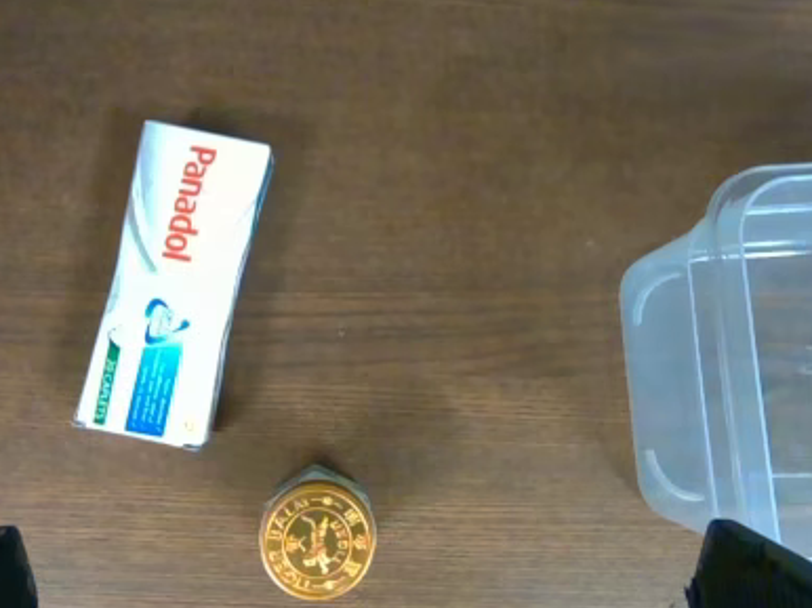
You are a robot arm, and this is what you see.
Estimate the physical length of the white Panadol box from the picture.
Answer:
0.120 m
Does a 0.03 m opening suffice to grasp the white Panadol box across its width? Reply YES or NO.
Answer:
NO
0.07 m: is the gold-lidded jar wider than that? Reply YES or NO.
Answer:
NO
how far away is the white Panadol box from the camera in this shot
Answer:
0.267 m
